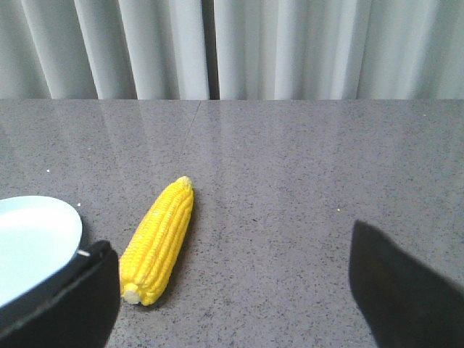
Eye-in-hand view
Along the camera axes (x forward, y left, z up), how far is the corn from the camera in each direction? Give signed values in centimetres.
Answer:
(33.1, 7.6, -8.9)
